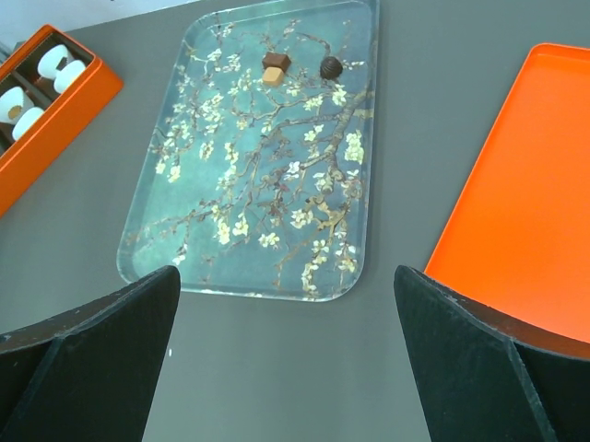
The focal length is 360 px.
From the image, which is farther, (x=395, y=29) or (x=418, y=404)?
(x=395, y=29)

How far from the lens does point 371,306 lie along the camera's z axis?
35.7 cm

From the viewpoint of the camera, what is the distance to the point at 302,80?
0.49 m

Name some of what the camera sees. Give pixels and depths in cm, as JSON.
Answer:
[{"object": "brown-and-tan block", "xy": [275, 66], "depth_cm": 49.6}, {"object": "blossom-print tray", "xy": [258, 184], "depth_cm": 44.4}]

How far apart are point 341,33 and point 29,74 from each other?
0.57m

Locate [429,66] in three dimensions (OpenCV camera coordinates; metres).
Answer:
(0.165, -0.193, 0.440)

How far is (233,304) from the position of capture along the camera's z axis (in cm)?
40.0

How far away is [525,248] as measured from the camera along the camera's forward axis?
1.100 feet

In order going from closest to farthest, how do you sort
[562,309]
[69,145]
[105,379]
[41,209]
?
1. [105,379]
2. [562,309]
3. [41,209]
4. [69,145]

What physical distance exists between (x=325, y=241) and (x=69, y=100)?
467 millimetres

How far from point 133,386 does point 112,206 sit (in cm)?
46.2

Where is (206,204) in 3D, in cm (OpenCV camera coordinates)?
(-11.2, -2.4, 45.7)

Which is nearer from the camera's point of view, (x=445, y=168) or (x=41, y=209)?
(x=445, y=168)

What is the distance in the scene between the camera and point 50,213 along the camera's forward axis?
544mm

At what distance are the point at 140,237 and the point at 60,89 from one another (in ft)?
1.11

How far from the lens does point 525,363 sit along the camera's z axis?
67 mm

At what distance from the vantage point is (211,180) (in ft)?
1.54

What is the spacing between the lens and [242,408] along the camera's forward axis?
1.172ft
